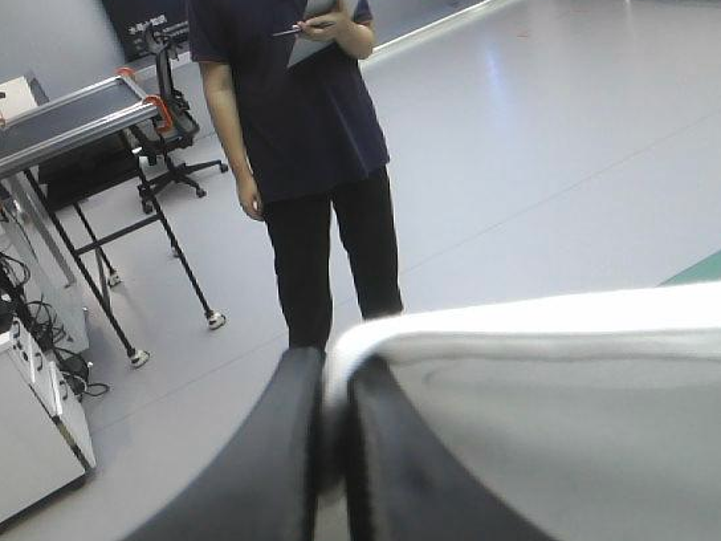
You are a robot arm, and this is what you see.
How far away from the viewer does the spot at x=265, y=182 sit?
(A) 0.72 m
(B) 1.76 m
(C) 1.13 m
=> (B) 1.76 m
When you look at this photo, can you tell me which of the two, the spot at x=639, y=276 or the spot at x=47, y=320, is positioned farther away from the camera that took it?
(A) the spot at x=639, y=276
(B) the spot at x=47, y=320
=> (B) the spot at x=47, y=320
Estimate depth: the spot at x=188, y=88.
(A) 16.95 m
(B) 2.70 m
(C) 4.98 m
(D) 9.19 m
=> (C) 4.98 m
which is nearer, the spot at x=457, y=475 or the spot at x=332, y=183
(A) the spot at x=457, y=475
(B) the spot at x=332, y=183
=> (A) the spot at x=457, y=475
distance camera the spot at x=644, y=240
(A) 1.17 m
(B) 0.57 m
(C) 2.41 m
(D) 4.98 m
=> (C) 2.41 m
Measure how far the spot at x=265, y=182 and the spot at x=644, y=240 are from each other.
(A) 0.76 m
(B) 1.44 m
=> (B) 1.44 m
